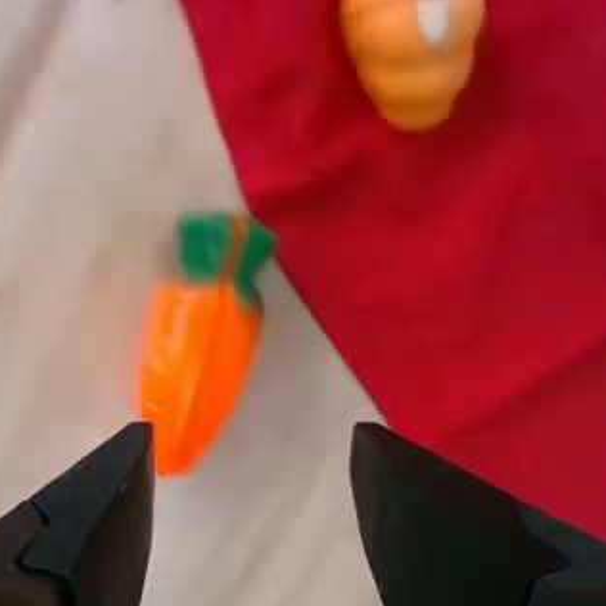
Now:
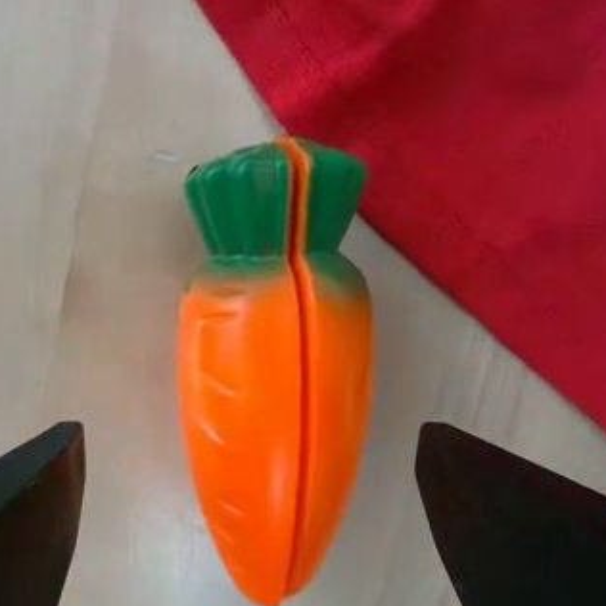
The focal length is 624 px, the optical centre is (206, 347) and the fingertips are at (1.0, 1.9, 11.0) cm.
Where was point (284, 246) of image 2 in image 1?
[221, 272]
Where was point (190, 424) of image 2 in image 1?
[145, 359]
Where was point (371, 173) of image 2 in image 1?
[282, 244]
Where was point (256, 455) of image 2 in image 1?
[177, 384]
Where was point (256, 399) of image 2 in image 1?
[184, 353]
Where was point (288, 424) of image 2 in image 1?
[197, 371]
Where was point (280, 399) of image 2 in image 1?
[197, 355]
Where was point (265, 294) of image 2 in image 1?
[204, 295]
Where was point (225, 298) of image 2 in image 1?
[182, 291]
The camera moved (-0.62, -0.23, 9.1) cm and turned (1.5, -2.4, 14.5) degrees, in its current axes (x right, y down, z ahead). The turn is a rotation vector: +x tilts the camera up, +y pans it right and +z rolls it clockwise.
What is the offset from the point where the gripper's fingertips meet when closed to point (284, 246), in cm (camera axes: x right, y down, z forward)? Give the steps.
Match in image 1: (221, 272)
Lens distortion: small
Without the rotation = (221, 272) rotated by (-1.5, 2.4, -14.5) degrees = (230, 284)
Shift in x = 230 - 284 = -54 px
Pixels from centre = 230 - 206 = 24 px
Depth = (focal length * move right - pixels from centre * move ahead) / shift = (624 * (-0.62) - 24 * 9.1) / (-54) = (-386.88 - 218.4) / (-54) = -605.28 / (-54) = 11.2 cm
Right of the camera = (x - centre x) * depth / focal length = (284 - 206) * 11.2 / 624 = 1.4 cm
Down from the camera = (y - centre y) * depth / focal length = (246 - 347) * 11.2 / 624 = -1.8 cm
Offset = (right, down, depth) - fingertips = (1.4, -1.8, 11.2) - (1.0, 1.9, 11.0) = (0.4, -3.7, 0.2) cm
Between the fingers? no
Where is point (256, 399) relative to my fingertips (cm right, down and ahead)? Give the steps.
Match in image 1: (184, 353)
Lens distortion: small
Without the rotation = (184, 353) rotated by (-1.5, 2.4, -14.5) degrees = (214, 371)
Shift in x = 214 - 256 = -42 px
Pixels from centre = 214 - 206 = 8 px
Depth = (focal length * move right - pixels from centre * move ahead) / shift = (624 * (-0.62) - 8 * 9.1) / (-42) = (-386.88 - 72.8) / (-42) = -459.68 / (-42) = 10.9 cm
Right of the camera = (x - centre x) * depth / focal length = (256 - 206) * 10.9 / 624 = 0.9 cm
Down from the camera = (y - centre y) * depth / focal length = (399 - 347) * 10.9 / 624 = 0.9 cm
Offset = (right, down, depth) - fingertips = (0.9, 0.9, 10.9) - (1.0, 1.9, 11.0) = (-0.1, -1.0, -0.1) cm
Between the fingers? yes
